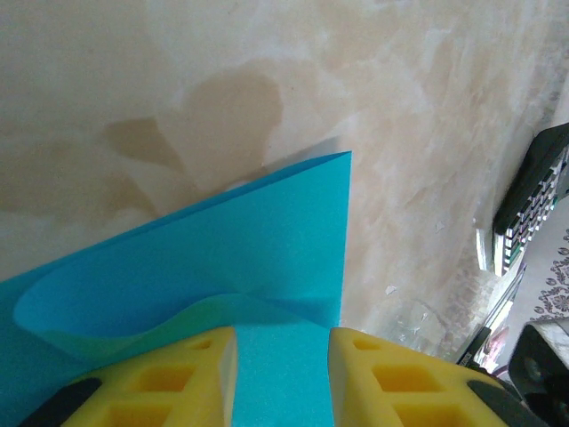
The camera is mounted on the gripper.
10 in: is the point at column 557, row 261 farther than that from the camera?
yep
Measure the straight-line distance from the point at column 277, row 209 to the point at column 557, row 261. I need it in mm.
around 688 mm
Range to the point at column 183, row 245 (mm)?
around 72 mm
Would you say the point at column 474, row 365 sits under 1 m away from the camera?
yep
